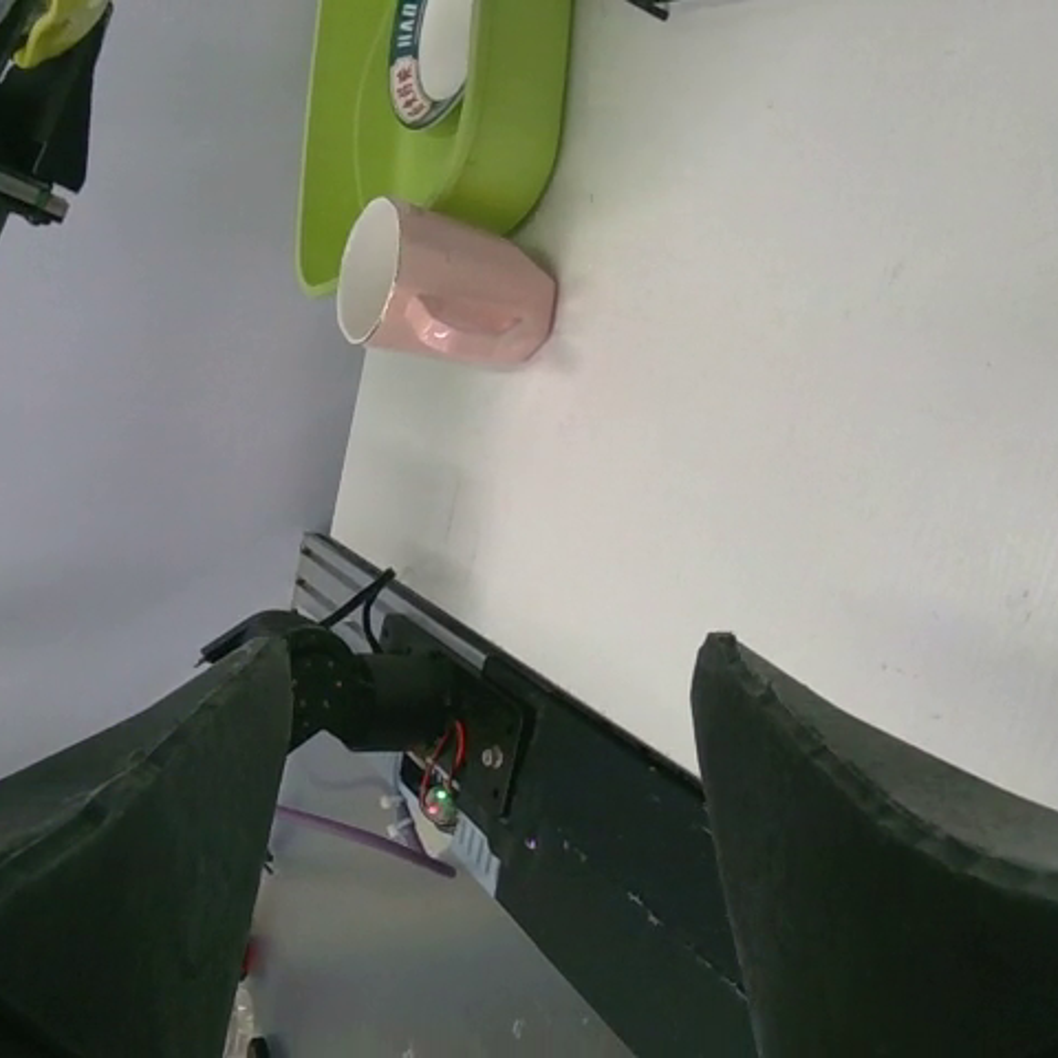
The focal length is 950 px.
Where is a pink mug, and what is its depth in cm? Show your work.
Pixel: (444, 292)
Edges: (341, 265), (553, 307)
Apparent span = sqrt((553 - 341)**2 + (307 - 265)**2) = 216 px
Real span ~ 12.8 cm
Distance from the camera = focal length * real span / apparent span = 950 * 12.8 / 216 = 56.3 cm
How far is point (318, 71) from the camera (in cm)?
77.7
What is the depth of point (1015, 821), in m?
0.077
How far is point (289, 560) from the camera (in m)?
0.886
